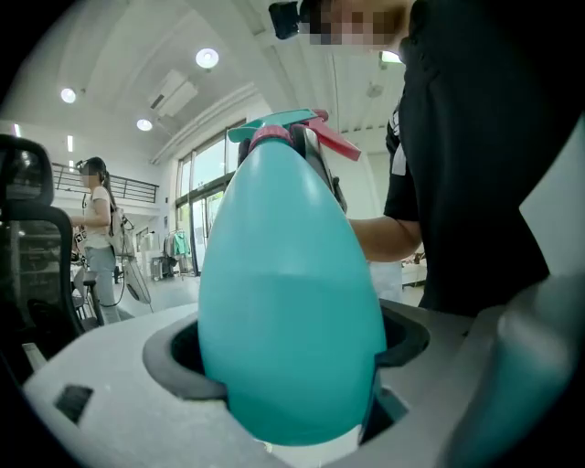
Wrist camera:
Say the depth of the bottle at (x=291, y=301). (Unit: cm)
Close to 5.5 cm.

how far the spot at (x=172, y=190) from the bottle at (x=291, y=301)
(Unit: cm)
roughly 581.5 cm

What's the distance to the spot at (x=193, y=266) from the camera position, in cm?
The camera is 384.8 cm from the spot at (x=193, y=266).

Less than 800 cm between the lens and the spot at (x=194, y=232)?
Yes.

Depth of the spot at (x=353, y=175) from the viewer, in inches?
It's 92.4 in away.

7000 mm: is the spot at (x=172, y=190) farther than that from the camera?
No.

